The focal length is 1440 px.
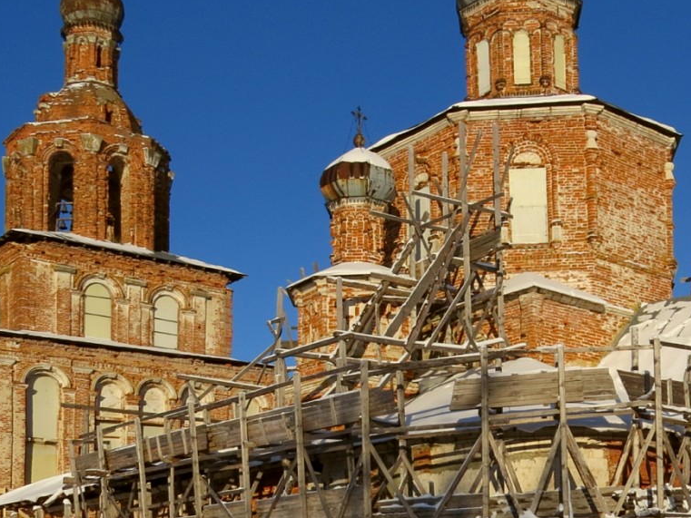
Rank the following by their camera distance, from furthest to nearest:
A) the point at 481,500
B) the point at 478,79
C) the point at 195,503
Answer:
the point at 478,79, the point at 195,503, the point at 481,500

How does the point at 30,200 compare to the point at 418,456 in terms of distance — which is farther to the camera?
the point at 30,200

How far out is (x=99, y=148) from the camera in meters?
30.8

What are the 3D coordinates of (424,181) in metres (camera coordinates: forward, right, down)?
(25.86, 1.42, -1.39)

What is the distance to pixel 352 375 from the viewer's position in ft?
68.6

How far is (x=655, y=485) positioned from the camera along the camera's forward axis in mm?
17483

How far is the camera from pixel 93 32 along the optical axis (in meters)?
32.7

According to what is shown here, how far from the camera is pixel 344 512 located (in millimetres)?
17599

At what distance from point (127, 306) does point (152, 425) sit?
5780 mm

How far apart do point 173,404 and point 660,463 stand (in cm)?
1597

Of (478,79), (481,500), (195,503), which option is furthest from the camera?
(478,79)

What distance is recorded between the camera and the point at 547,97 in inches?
960

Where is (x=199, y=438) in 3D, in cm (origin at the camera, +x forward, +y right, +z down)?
(2046, -206, 253)

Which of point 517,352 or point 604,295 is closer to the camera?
point 517,352

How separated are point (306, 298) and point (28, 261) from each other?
603cm

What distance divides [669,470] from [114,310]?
15160mm

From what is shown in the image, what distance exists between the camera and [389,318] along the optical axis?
81.5 feet

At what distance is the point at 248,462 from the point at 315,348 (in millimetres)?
2636

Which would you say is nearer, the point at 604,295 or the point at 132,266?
the point at 604,295

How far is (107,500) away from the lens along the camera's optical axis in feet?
74.4

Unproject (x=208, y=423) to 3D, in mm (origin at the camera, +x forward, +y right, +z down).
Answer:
(21460, -2026, 2426)

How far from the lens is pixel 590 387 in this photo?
16.8 m

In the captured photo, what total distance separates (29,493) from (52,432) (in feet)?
11.9
